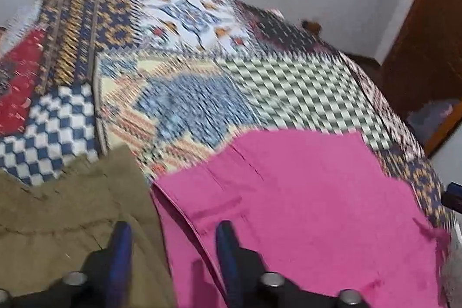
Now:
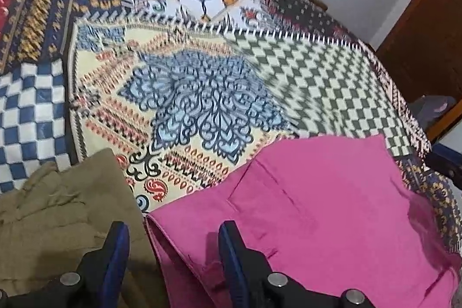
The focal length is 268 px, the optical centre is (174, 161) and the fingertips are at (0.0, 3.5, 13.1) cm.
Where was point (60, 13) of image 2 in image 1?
[85, 49]
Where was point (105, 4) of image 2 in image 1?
[120, 41]
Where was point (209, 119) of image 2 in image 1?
[198, 121]
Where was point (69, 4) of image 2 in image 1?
[91, 41]
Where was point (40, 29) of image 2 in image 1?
[71, 62]
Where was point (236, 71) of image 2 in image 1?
[220, 86]
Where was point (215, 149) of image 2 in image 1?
[202, 141]
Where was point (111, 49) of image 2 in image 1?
[126, 76]
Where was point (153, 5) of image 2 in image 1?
[158, 41]
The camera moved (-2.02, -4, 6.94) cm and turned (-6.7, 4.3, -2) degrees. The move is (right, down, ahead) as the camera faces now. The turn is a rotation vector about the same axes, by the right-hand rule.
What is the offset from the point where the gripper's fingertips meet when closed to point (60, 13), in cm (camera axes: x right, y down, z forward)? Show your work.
In image 1: (85, 49)
Lens distortion: too large to triangulate
Depth ≈ 23.7 cm
Right of the camera ≈ -12.2 cm
Down from the camera ≈ -15.9 cm
Offset = (right, down, depth) − fingertips = (-12.2, -15.9, 23.7) − (0.0, 3.5, 13.1) = (-12.2, -19.4, 10.6) cm
Between the fingers? no
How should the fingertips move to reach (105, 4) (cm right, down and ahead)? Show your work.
In image 1: (120, 41)
Lens distortion: too large to triangulate
Depth ≈ 26.0 cm
Right of the camera ≈ -7.8 cm
Down from the camera ≈ -17.9 cm
Offset = (right, down, depth) − fingertips = (-7.8, -17.9, 26.0) − (0.0, 3.5, 13.1) = (-7.8, -21.4, 12.9) cm
Between the fingers? no
